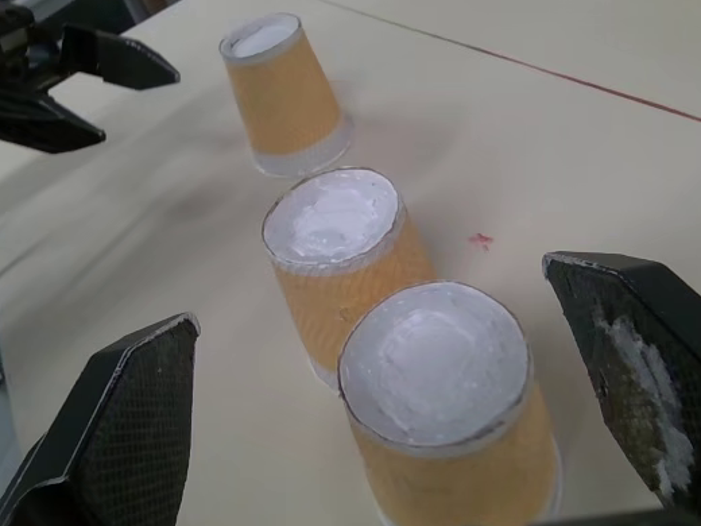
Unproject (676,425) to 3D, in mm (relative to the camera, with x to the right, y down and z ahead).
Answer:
(41, 20, 68)

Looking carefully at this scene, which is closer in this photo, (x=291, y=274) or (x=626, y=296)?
(x=626, y=296)

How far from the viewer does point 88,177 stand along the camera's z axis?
0.399 m

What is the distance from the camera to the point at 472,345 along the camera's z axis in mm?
144

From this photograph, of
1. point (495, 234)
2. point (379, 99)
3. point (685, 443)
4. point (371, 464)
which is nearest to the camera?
point (685, 443)

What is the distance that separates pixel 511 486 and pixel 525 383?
1.38 inches

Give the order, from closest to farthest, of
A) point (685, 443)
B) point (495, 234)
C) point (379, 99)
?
point (685, 443)
point (495, 234)
point (379, 99)

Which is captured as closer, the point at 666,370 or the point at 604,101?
the point at 666,370

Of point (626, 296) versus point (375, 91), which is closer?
point (626, 296)

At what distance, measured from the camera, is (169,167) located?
0.383 meters

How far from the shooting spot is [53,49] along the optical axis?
28.7cm

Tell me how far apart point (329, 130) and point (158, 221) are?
0.415ft

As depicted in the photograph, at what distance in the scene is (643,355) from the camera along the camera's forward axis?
7.2cm

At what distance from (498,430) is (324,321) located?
8.5cm

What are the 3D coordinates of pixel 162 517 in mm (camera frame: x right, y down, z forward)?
(-27, 36, 73)

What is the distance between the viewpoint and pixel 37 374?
0.279m

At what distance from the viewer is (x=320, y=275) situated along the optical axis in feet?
0.595

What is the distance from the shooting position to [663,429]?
7.0 cm

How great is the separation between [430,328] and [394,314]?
1.2 cm

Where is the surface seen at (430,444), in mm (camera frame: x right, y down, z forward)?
(19, 44, 128)

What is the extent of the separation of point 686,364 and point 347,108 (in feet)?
1.161

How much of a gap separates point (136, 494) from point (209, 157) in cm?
34.1

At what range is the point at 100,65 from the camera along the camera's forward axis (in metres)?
0.306
